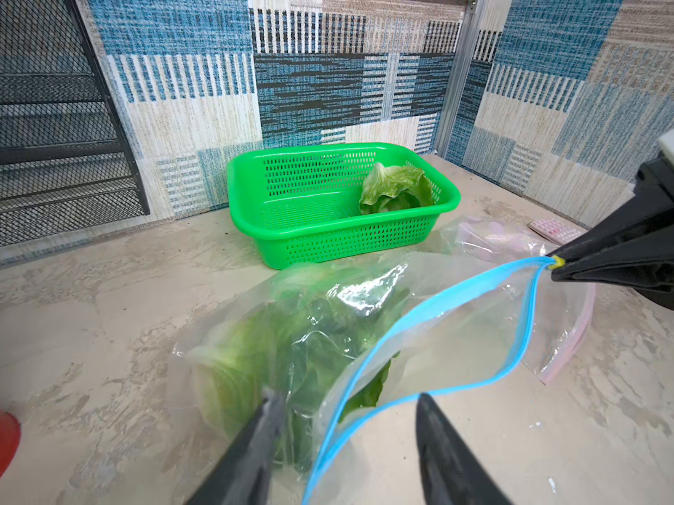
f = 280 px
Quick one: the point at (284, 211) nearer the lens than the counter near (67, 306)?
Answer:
No.
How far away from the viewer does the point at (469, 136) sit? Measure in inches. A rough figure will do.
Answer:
32 in.
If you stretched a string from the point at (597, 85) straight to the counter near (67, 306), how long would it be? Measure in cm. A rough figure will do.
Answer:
97 cm.
